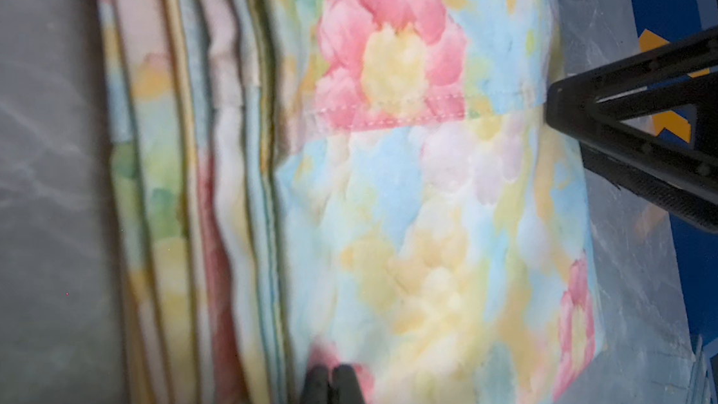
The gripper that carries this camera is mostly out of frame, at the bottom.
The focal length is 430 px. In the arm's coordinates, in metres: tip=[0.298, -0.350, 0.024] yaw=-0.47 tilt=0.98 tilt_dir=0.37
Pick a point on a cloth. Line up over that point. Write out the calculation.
Cloth: pixel (350, 186)
Going straight down, the gripper lands at: (299, 383)
Offset right in the image ≈ -0.001 m
Offset up in the image ≈ 0.042 m
Image right, in the arm's axes = (cos(yaw), sin(yaw)) = (cos(-0.47), sin(-0.47)) = (0.892, -0.453)
Image up, in the arm's axes = (-sin(yaw), cos(yaw)) = (0.453, 0.892)
Move = offset right × image right + offset up × image up = -0.001 × (0.892, -0.453) + 0.042 × (0.453, 0.892) = (0.018, 0.038) m
Target = tip + move = (0.298, -0.350) + (0.018, 0.038) = (0.316, -0.312) m
Distance to move = √(0.018² + 0.038²) = 0.042 m
Already lined up (within 0.02 m)? 0.042 ≥ 0.02, so no
